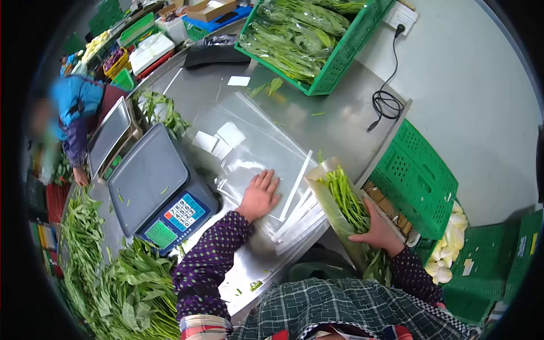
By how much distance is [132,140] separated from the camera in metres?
0.499

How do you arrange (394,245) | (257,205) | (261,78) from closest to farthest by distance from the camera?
1. (394,245)
2. (257,205)
3. (261,78)

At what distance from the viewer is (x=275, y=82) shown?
0.680 meters

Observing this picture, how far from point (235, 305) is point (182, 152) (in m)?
0.548

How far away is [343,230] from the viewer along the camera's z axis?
0.423 metres

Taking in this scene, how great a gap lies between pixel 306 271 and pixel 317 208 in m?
0.223

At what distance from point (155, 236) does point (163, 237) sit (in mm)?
27

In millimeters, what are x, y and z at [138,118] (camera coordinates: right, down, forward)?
(-704, -221, 579)

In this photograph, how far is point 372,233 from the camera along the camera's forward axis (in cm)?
36.6

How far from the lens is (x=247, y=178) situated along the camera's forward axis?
0.546 metres

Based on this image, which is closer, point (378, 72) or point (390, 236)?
point (390, 236)

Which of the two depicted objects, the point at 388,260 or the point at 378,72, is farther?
the point at 378,72

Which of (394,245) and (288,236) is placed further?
(288,236)

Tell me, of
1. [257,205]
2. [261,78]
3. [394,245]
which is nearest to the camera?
[394,245]

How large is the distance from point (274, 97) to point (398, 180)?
0.670m

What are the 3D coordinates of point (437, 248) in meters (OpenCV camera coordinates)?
(0.952, 0.528, 0.686)

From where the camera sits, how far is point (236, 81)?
0.670m

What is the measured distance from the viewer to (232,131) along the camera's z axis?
1.934 ft

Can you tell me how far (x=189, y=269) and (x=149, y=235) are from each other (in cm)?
29.2

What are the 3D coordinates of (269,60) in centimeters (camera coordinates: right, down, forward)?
(-6.2, -37.1, 53.8)

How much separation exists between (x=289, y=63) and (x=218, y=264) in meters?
0.624

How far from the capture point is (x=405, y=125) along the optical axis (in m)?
0.801

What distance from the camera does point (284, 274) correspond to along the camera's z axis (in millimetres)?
403
